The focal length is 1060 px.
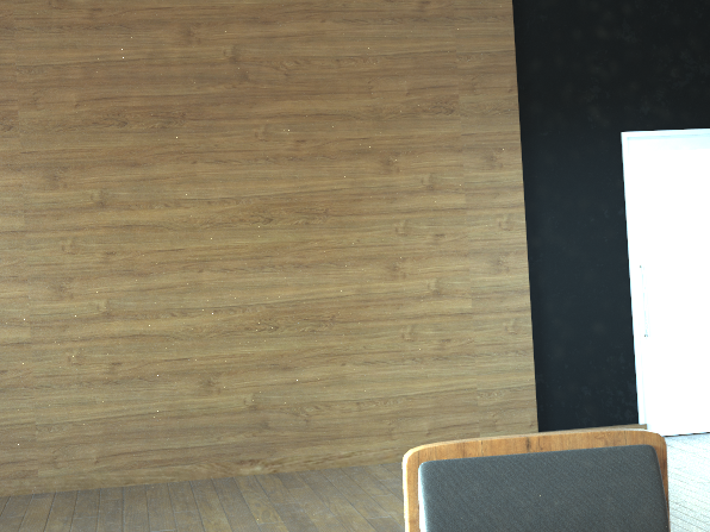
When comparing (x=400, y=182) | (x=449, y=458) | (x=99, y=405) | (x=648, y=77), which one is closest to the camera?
(x=449, y=458)

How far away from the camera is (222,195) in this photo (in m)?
6.89

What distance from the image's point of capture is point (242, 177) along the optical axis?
692 centimetres

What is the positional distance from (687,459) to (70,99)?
4.53 meters

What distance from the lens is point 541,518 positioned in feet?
5.06

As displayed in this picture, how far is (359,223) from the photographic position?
7.09 m

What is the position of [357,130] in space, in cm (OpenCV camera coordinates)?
(2, -91, 709)

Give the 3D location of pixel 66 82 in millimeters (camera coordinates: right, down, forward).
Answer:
(-1863, -1184, 6671)

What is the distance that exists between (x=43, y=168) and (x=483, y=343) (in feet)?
10.3

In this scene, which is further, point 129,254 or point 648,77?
point 648,77

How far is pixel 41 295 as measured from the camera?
664 centimetres

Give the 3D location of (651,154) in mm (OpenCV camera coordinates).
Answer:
(2104, -801, 7685)

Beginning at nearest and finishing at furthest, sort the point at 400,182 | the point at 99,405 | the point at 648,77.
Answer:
the point at 99,405 < the point at 400,182 < the point at 648,77

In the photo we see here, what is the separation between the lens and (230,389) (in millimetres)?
6900

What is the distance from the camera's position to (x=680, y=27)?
304 inches

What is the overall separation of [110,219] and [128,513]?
190 centimetres

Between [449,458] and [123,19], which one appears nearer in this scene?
[449,458]

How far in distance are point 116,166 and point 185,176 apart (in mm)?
452

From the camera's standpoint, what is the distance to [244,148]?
6.93 metres

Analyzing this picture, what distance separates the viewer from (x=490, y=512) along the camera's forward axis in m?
1.53

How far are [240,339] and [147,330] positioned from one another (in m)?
0.61

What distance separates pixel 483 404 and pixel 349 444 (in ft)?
3.15
